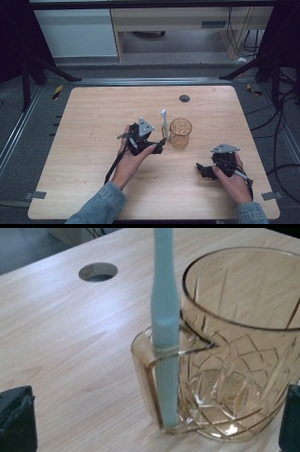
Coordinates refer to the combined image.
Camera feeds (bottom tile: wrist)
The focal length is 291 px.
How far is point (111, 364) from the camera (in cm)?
25.4
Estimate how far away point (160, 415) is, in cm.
17.3
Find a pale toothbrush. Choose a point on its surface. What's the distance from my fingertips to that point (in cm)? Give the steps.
Where the fingertips would meet: at (151, 402), depth ~ 11.4 cm
Pale toothbrush: at (164, 323), depth ~ 12.6 cm
Forward = object depth - fingertip depth = 12.6 - 11.4 = 1.2 cm
Right of the fingertips ~ 0.7 cm
Down from the fingertips ~ -3.3 cm
Total distance = sqrt(forward**2 + right**2 + down**2) = sqrt(1.2**2 + 0.7**2 + (-3.3)**2) = 3.6 cm
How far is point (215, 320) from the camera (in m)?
0.126
